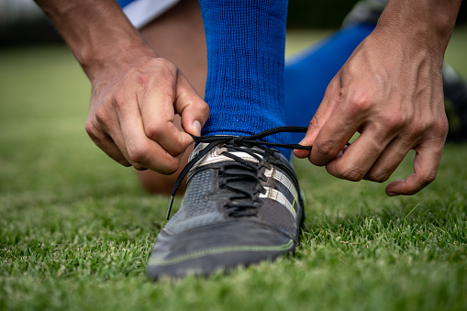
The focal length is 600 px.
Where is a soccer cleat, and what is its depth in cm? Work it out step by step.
Pixel: (231, 207)
Endpoints: (154, 279), (305, 128)
Span in pixels = √((305 - 154)² + (279 - 128)²) = 214 px
Physical span ≈ 15.0 cm
Distance = focal length × physical span / span in pixels = 600 × 15.0 / 214 = 42.1 cm
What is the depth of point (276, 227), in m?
0.410
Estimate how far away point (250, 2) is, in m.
0.503
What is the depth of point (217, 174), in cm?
45.0
